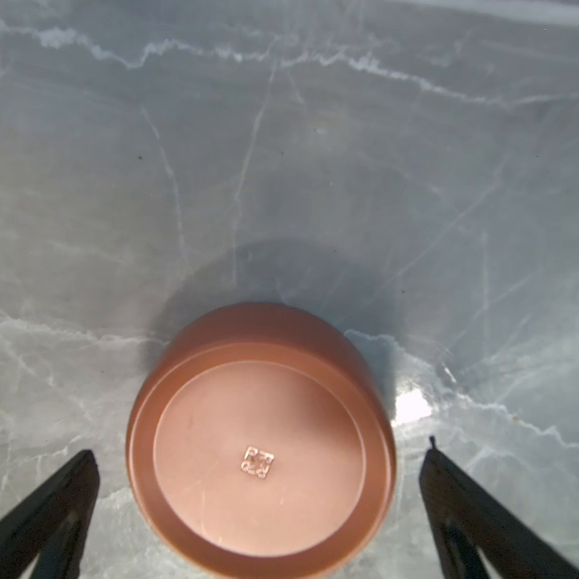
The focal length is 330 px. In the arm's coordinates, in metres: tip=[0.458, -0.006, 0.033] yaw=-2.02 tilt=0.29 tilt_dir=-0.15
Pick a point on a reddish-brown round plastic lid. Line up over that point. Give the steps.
Reddish-brown round plastic lid: at (260, 441)
Spot straight below the gripper: (261, 460)
Gap right in the picture ≈ -0.001 m
Gap up in the picture ≈ 0.006 m
Picture right, in the arm's axes = (cos(yaw), sin(yaw)) = (cos(-2.02), sin(-2.02)) = (-0.434, -0.901)
Picture up, in the arm's axes = (-sin(yaw), cos(yaw)) = (0.901, -0.434)
Move = gap right · picture right + gap up · picture up = -0.001 · (-0.434, -0.901) + 0.006 · (0.901, -0.434) = (0.006, -0.002) m
Target = tip + move = (0.458, -0.006) + (0.006, -0.002) = (0.464, -0.008) m
Length of the move = √(0.006² + (-0.002)²) = 0.006 m
Lined up before the move (within 0.02 m)? 0.006 < 0.02, so yes
